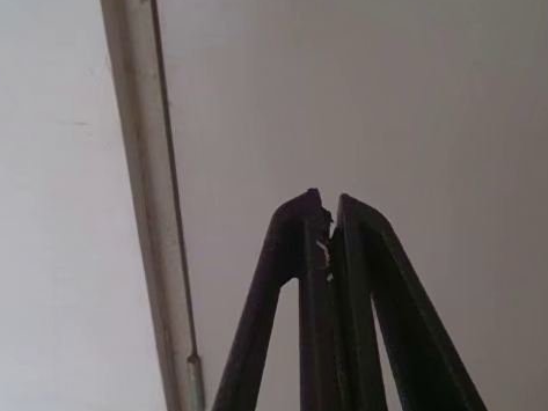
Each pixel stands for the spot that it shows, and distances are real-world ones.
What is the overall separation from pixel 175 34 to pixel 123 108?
0.251ft

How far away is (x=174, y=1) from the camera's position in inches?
23.68

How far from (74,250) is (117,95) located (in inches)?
7.29

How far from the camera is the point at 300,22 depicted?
0.598 m

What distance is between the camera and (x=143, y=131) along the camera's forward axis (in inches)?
26.43

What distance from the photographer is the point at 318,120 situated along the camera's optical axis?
25.43 inches

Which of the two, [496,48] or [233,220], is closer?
[496,48]

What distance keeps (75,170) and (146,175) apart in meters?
0.064

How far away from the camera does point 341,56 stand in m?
0.609

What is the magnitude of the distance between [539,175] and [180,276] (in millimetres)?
360

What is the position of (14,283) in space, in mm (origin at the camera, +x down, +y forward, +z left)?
(80, 768, 268)

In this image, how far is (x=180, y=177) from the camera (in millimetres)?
703

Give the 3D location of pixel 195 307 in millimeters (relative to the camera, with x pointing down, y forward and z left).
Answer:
(109, 801, 85)

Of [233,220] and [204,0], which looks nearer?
[204,0]

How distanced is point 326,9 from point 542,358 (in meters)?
0.431

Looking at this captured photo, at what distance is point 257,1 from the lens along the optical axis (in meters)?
0.593

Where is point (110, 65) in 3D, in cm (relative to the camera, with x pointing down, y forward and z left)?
(-11.1, 60.6, 13.0)

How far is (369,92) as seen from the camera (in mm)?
625

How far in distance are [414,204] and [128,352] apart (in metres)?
0.352

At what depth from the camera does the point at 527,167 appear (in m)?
0.646
